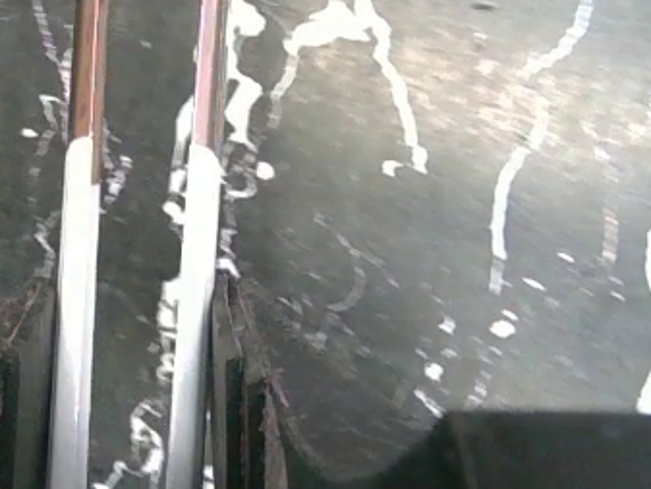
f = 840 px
Who's farther from the camera here, the spot at x=18, y=362 or the spot at x=348, y=12? Reply in plain English. Answer: The spot at x=348, y=12.
Distance of the spot at x=501, y=399 from the lens? Reply in plain English. Answer: 24.3 centimetres or so.
Can you tell how far the spot at x=66, y=428 is from the camera? Reply in plain English. Answer: Somewhere near 12.9 centimetres.
Is the spot at x=6, y=87 located more distant from the camera compared to the spot at x=518, y=486? Write 1 for yes and 0 for no. Answer: 1
What's the depth of the spot at x=143, y=78 in this frame? Reply in plain English. Answer: Close to 23.9 centimetres.
If you measured straight from the spot at x=348, y=12 to the spot at x=66, y=428 with a ruler, what would you get? Reply in plain English. Answer: Around 15.1 centimetres, point to point.
